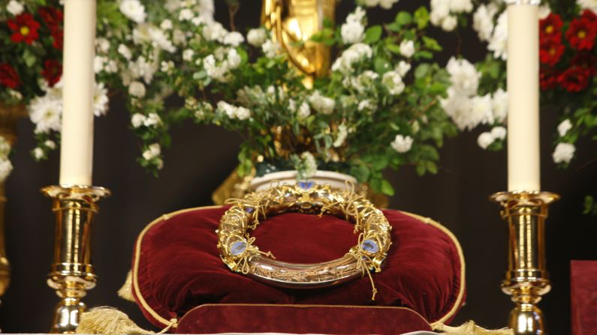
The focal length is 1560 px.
What would you say the width of the red flower at x=574, y=79 is? Answer in a sentence.
The real-world width of the red flower at x=574, y=79 is close to 0.06m.
Roughly how long would you say the white flower at x=499, y=38 is? Answer in a sentence.
The physical length of the white flower at x=499, y=38 comes to roughly 0.08m.
Quick one: the red flower at x=574, y=79 or the gold filigree ornament, which is farther out from the camera? Answer in a sentence.
Of the gold filigree ornament and the red flower at x=574, y=79, the one with the larger depth is the red flower.
Which one is physically bigger: the gold filigree ornament, or the red velvet cushion at x=293, y=238? Answer in a sentence.
Of the gold filigree ornament and the red velvet cushion at x=293, y=238, the bigger one in real life is the red velvet cushion.
